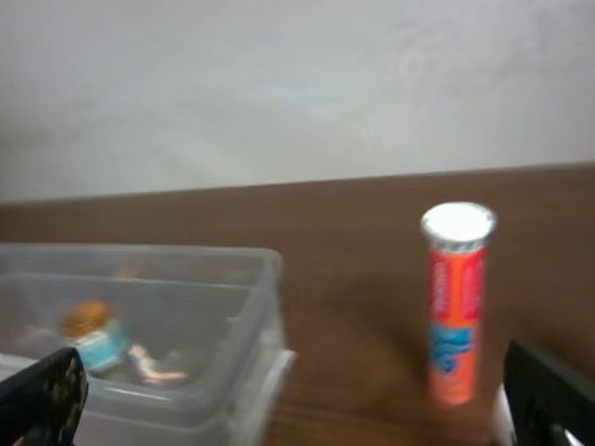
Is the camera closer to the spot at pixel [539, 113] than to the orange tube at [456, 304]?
Nope

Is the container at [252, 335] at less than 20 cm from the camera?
Nope

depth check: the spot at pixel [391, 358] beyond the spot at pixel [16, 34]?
Nope

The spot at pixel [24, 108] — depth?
I'd say 67.7 cm.

